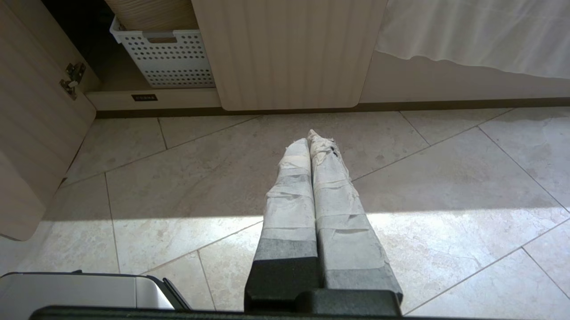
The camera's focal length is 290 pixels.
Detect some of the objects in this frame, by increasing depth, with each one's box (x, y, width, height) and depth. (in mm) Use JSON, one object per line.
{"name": "white curtain", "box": [376, 0, 194, 79], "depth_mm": 666}
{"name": "beige wooden cabinet", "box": [0, 0, 386, 240], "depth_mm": 700}
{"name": "white plastic basket", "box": [110, 17, 105, 71], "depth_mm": 789}

